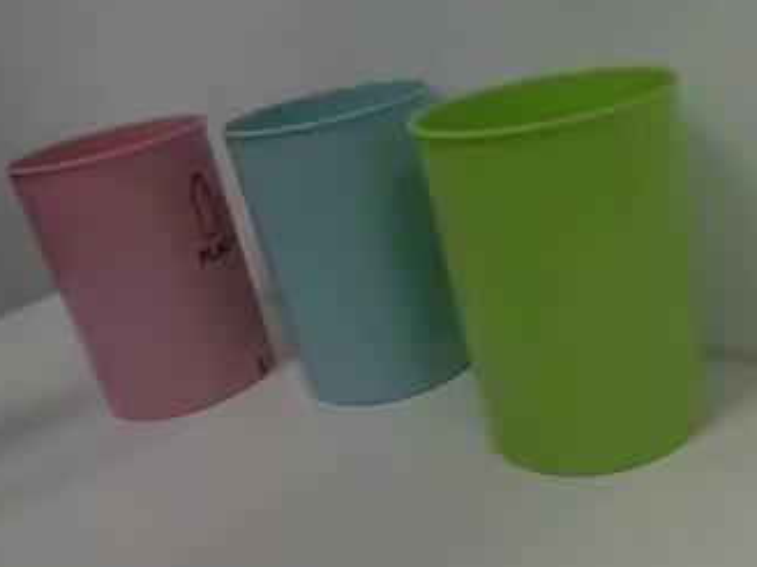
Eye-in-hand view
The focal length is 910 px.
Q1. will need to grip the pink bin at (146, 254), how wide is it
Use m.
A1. roughly 0.14 meters

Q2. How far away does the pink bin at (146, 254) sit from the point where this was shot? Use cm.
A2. Estimated at 67 centimeters.

